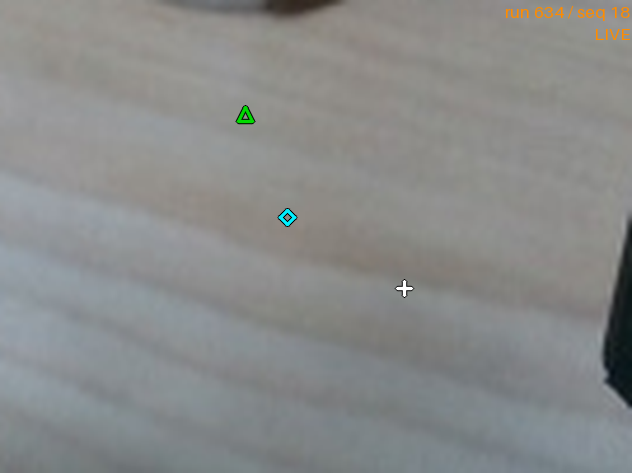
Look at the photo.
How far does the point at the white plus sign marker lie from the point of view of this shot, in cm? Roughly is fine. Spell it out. fifteen centimetres
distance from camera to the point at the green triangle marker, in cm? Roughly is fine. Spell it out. sixteen centimetres
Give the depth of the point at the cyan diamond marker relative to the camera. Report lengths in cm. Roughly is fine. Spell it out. sixteen centimetres
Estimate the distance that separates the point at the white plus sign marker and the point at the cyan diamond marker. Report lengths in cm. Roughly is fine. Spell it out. two centimetres
